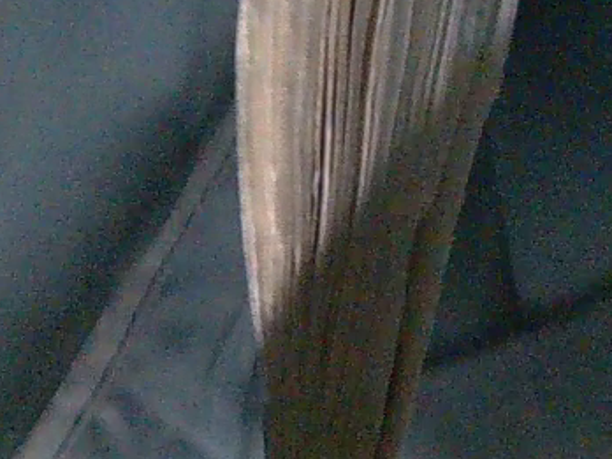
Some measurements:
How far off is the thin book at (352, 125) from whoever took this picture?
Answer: 6.6 centimeters.
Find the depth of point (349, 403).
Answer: 6.8 centimeters.
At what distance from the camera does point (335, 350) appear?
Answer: 6.8 centimeters.
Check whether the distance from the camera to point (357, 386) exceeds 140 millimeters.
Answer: No.
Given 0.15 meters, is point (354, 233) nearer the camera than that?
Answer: Yes.
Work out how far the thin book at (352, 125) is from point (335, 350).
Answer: 2.2 centimeters.
